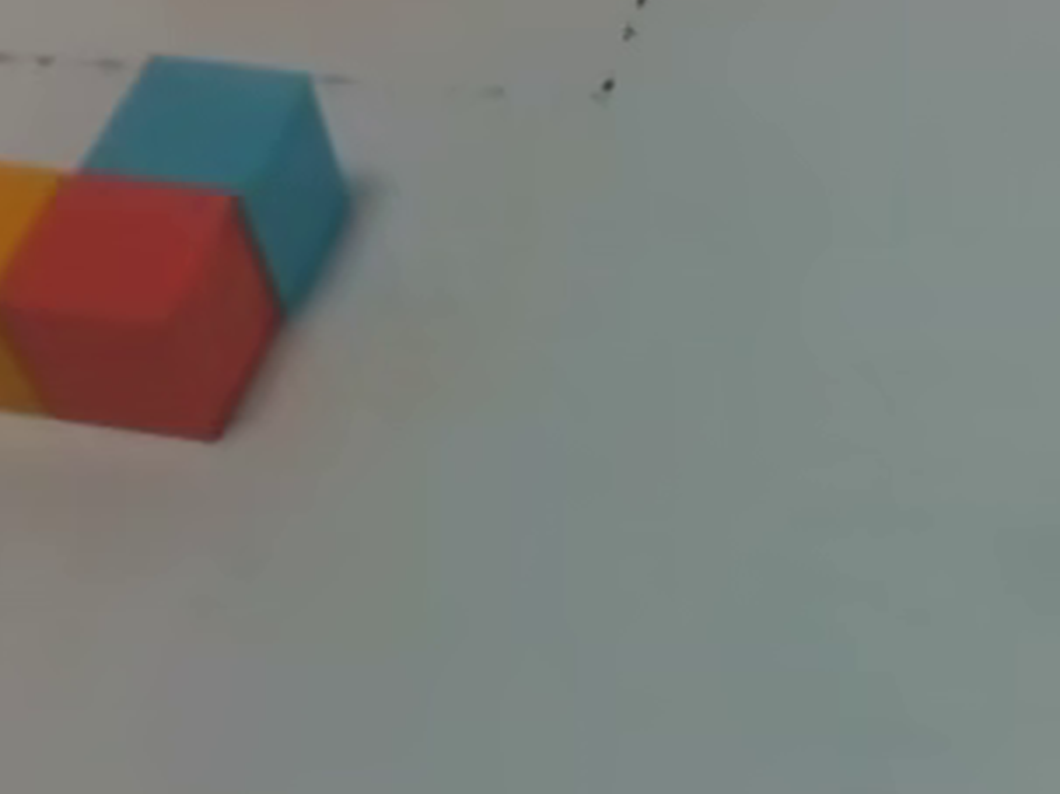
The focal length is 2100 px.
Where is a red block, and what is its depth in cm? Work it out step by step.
Pixel: (134, 302)
Edges: (118, 424), (152, 185)
Apparent size = √((152 − 118)² + (424 − 185)²) = 241 px
Physical size ≈ 5.3 cm
Depth = focal length × physical size ÷ apparent size = 2100 × 5.3 ÷ 241 = 46.2 cm
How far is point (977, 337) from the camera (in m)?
0.468
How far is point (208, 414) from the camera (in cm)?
46.6
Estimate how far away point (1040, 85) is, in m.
0.518
